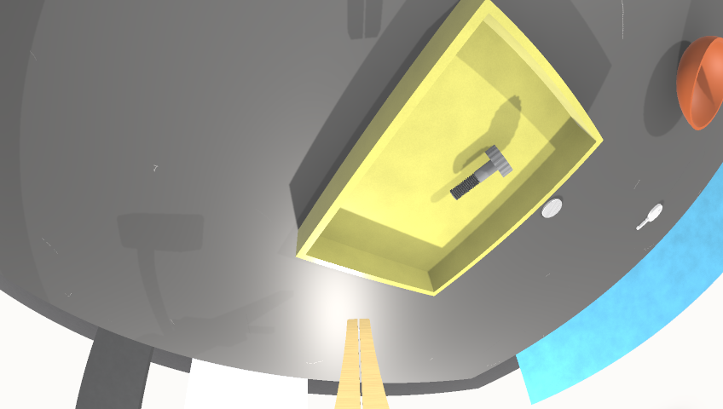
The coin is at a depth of 8.3 inches.
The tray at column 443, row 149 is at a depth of 6.6 inches.
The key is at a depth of 9.4 inches.
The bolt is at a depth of 6.5 inches.
